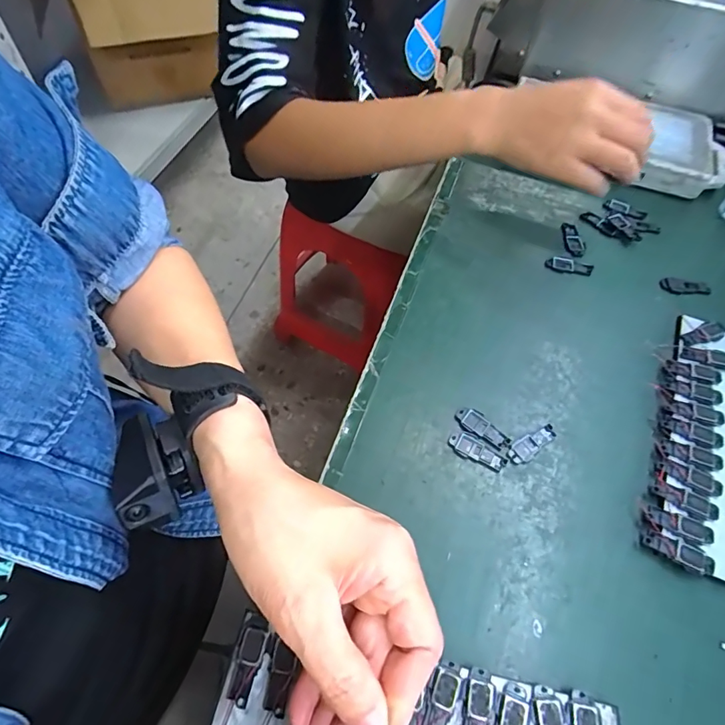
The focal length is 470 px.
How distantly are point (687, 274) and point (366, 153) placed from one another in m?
0.32

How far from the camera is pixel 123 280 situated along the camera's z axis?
301 mm

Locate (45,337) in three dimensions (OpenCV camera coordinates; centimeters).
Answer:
(-13.7, -1.1, 20.2)

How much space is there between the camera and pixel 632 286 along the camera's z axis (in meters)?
0.40

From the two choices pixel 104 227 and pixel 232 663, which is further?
pixel 104 227

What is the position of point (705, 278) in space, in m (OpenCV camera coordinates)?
(0.303, -0.074, 0.412)

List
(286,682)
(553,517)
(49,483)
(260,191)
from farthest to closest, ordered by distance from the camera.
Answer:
(260,191)
(553,517)
(286,682)
(49,483)

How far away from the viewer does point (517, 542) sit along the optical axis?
29.2 cm

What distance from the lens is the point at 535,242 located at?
1.421ft

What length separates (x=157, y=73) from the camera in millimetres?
1172

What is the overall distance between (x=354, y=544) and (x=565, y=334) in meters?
0.26

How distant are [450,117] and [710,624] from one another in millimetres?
405

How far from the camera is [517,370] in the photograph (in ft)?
1.17

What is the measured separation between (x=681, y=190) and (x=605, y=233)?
0.11 meters

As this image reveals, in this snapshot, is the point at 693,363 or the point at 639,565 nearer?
the point at 639,565

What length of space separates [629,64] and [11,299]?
1.938ft

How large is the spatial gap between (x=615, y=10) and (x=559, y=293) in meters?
0.30

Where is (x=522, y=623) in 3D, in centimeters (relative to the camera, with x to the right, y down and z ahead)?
(9.2, 15.1, 26.9)

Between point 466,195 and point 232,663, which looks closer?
point 232,663

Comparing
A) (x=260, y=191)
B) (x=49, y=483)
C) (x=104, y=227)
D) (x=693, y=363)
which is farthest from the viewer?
(x=260, y=191)

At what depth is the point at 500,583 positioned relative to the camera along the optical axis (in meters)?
0.28

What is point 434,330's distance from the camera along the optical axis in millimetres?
373

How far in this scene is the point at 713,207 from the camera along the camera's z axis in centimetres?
46.3
